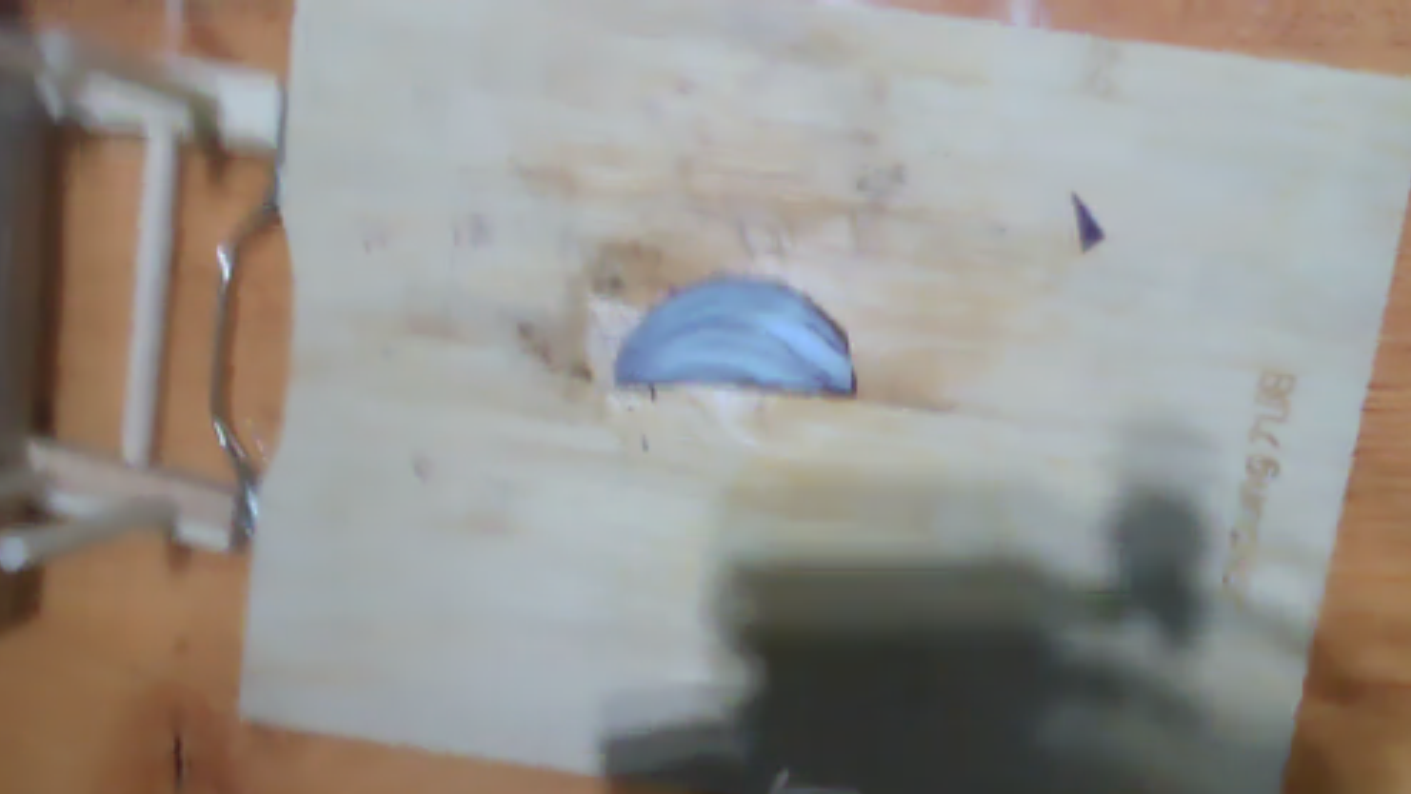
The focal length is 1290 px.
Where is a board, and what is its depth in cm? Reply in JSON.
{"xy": [966, 572], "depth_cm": 39.9}
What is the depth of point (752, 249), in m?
0.39
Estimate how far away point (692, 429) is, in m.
0.40
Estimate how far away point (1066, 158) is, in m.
0.38
